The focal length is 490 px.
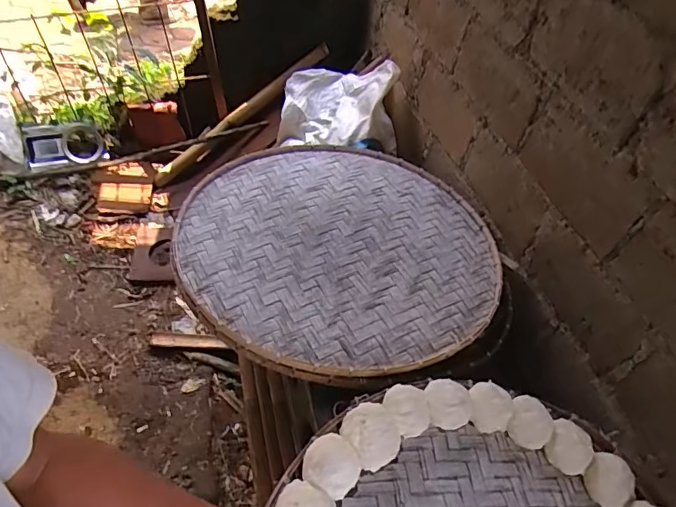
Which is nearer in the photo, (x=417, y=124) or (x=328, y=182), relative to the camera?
(x=328, y=182)

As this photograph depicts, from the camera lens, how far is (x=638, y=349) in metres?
0.901

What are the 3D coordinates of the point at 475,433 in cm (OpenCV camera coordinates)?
(23.1, 30.4, 85.2)

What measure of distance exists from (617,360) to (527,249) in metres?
0.292

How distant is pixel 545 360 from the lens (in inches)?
45.69

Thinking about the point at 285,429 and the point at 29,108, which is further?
the point at 29,108

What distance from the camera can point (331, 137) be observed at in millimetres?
1510

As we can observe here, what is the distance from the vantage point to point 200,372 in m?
1.465

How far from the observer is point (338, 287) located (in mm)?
989

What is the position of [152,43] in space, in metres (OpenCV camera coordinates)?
(-0.956, -1.079, 2.452)

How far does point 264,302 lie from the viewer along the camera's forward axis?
934 millimetres

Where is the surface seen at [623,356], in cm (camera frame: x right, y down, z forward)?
(51.8, 18.7, 93.5)

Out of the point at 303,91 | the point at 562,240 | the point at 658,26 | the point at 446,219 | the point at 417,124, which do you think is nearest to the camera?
the point at 658,26

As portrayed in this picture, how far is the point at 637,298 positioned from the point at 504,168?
0.412 metres

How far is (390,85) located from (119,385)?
3.925 feet

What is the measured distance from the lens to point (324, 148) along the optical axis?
4.428ft

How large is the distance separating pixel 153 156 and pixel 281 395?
1.169 metres

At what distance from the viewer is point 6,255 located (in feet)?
5.024

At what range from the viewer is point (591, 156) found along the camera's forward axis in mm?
934

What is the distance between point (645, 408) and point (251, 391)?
76.2 centimetres

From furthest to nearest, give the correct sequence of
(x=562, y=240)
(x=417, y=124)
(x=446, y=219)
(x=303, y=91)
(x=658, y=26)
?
(x=303, y=91) > (x=417, y=124) > (x=446, y=219) > (x=562, y=240) > (x=658, y=26)

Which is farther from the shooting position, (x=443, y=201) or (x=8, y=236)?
(x=8, y=236)

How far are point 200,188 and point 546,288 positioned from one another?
0.811 m
